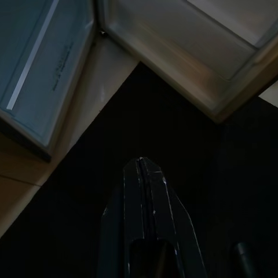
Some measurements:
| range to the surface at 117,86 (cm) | 80.5 |
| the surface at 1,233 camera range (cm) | 66.5 |
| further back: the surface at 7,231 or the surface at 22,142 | surface at 7,231 |
